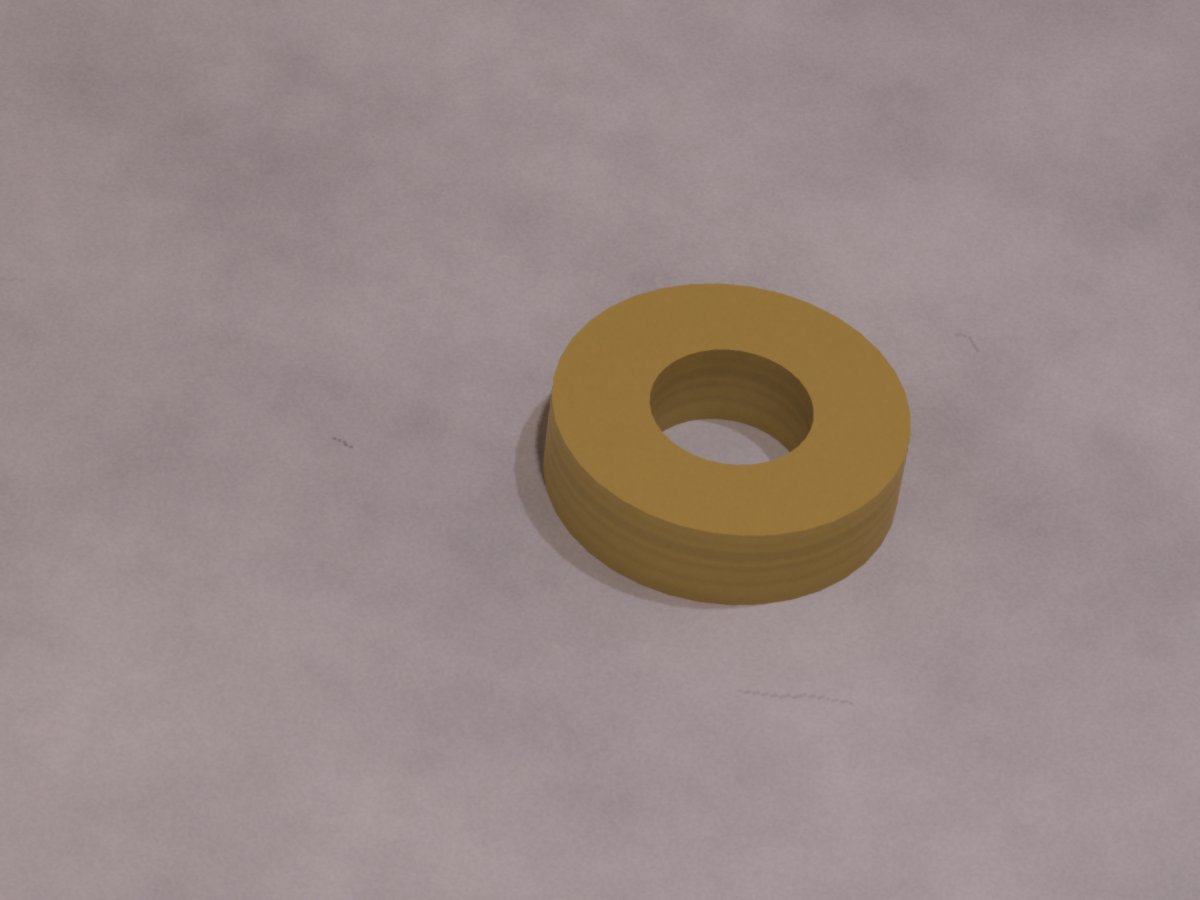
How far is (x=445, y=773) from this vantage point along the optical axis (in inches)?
37.43

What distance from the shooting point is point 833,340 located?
1.02 m

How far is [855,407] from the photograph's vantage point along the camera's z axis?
3.291 ft

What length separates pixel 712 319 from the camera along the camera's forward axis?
1.02 metres

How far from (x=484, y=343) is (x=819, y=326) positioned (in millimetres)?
68

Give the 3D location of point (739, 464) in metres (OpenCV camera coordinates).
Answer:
(0.027, 0.003, 1.016)

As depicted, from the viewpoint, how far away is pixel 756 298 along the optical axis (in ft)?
3.35

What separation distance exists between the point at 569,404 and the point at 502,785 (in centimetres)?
8.5

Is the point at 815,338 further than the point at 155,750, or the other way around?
the point at 815,338

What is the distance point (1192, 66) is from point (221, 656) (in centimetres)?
27.8

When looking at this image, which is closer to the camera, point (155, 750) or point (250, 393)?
point (155, 750)

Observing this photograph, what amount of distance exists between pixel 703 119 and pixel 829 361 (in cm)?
9.6

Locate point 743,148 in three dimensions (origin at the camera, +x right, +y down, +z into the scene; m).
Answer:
(0.030, -0.063, 1.084)

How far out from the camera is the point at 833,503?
3.227ft

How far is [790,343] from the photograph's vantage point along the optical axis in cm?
101.4

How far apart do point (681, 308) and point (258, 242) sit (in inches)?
3.60

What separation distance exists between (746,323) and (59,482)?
13.8 cm

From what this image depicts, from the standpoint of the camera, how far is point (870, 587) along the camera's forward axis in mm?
995

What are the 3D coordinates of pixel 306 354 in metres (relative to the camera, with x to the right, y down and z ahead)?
(-0.058, -0.019, 1.026)

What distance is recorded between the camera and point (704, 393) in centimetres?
101.9
